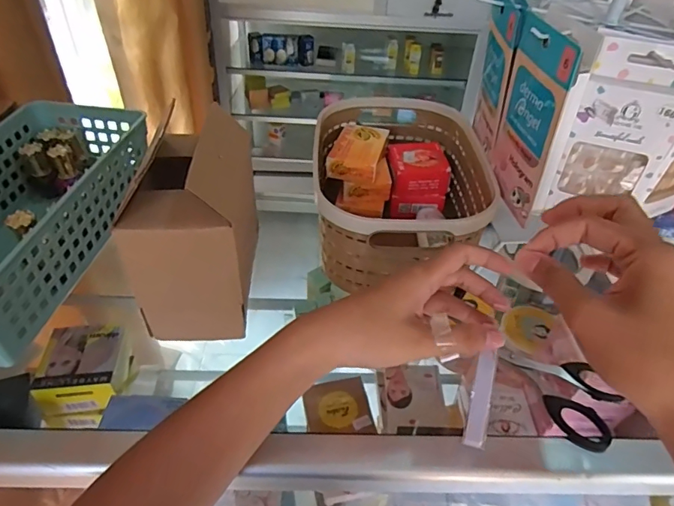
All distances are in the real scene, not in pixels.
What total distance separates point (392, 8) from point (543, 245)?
4.883 feet

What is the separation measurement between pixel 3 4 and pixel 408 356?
28.72 inches

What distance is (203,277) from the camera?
0.352 metres

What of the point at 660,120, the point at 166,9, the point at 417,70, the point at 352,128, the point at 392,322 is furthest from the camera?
the point at 417,70

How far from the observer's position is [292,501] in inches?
27.46

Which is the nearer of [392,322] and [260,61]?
[392,322]

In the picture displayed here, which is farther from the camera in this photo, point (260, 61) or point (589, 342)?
point (260, 61)

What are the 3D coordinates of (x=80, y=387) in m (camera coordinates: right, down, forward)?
(-0.286, 0.150, 0.523)

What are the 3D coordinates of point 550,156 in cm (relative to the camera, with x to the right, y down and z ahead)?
(16.2, -7.3, 35.6)

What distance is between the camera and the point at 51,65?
0.730 m

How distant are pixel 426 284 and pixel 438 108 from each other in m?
0.276

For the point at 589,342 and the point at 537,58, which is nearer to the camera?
the point at 589,342

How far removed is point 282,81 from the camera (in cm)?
179.5

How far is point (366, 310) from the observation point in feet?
0.948

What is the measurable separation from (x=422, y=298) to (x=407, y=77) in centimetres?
159.7

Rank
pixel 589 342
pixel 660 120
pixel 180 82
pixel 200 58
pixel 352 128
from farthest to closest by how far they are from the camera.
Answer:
1. pixel 200 58
2. pixel 180 82
3. pixel 352 128
4. pixel 660 120
5. pixel 589 342

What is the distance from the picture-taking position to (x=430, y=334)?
28.8cm

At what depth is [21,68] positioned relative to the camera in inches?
26.77

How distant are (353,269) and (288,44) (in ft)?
4.909

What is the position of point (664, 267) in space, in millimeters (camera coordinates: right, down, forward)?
(161, 7, 231)

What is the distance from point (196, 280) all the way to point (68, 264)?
15.0 centimetres

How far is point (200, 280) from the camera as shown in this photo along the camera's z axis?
13.92 inches

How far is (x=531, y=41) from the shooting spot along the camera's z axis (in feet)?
1.082
